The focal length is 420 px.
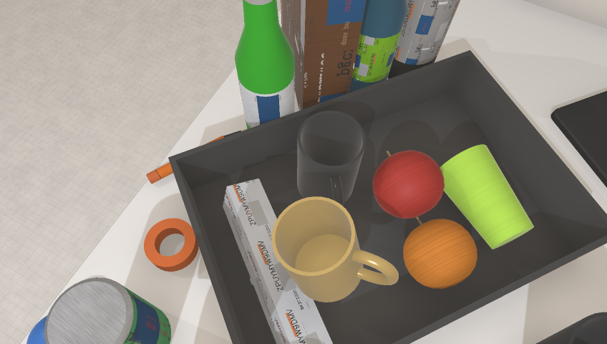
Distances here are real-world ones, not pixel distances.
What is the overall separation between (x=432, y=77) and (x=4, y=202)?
1510 mm

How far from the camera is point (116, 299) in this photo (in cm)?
32.8

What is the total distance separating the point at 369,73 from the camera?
20.59 inches

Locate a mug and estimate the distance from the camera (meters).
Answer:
(321,246), 0.418 meters

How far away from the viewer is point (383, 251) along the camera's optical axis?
1.550ft

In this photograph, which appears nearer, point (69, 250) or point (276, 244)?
point (276, 244)

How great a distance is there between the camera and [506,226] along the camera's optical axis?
0.43 meters

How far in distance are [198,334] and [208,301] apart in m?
0.03

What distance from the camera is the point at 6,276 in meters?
1.32

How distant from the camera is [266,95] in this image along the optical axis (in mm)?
434

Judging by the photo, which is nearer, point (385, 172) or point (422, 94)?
point (385, 172)

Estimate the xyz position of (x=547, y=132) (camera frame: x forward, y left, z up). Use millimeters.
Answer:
(556, -322, 52)

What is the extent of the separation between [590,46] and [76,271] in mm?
755

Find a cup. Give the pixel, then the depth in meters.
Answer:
(484, 196), 0.442 meters

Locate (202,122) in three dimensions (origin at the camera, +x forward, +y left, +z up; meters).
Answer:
(0.553, 0.132, 0.065)

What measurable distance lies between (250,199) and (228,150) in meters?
0.06

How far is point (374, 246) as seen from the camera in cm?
47.5

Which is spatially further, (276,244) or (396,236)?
(396,236)

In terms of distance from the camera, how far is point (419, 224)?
0.49m
